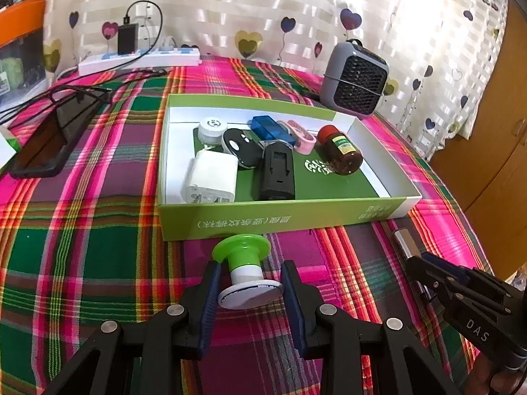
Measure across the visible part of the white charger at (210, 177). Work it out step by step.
Physical size ≈ 3.3 cm
Edges: (188, 175), (236, 180)
Apparent size = sqrt((236 - 188)^2 + (180 - 175)^2) = 48 px
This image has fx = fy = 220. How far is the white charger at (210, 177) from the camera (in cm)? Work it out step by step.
Distance from the camera = focal length * physical size / apparent size = 220 * 3.3 / 48 = 15.1 cm
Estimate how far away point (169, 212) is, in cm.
11.3
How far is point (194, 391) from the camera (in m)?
0.084
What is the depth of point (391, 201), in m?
0.164
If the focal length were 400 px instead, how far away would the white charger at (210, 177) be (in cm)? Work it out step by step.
Distance from the camera = focal length * physical size / apparent size = 400 * 3.3 / 48 = 27.5 cm
